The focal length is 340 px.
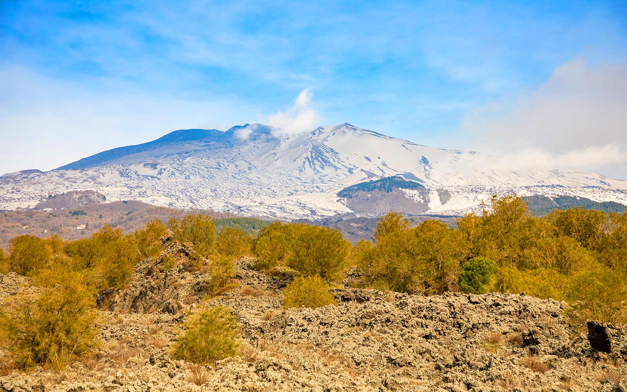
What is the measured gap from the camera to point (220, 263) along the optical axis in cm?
3181

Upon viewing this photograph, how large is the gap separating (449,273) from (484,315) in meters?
14.8

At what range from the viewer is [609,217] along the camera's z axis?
39000mm

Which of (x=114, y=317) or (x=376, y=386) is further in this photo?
(x=114, y=317)

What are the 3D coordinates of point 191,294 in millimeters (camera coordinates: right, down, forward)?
(-11272, 9137, 31719)

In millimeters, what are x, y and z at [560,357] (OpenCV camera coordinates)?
(8480, 5534, 11789)

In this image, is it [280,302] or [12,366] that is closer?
[12,366]

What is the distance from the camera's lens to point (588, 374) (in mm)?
10242

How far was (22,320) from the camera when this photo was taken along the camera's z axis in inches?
583

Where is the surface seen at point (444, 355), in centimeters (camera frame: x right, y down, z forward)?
(517, 628, 1355)

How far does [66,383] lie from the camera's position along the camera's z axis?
34.0 ft

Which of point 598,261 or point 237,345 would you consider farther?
point 598,261

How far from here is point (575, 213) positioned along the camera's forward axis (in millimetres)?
41188

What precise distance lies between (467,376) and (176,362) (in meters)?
9.86

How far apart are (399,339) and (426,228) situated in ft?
103

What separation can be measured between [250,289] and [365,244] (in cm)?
1945

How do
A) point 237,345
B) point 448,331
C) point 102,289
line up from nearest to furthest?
1. point 237,345
2. point 448,331
3. point 102,289

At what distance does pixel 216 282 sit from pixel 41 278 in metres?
14.2

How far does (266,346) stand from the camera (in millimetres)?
15602

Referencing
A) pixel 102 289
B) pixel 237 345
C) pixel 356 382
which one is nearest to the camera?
pixel 356 382

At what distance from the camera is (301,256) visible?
34.3 metres

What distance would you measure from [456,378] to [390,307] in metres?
8.75

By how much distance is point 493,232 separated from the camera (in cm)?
3925
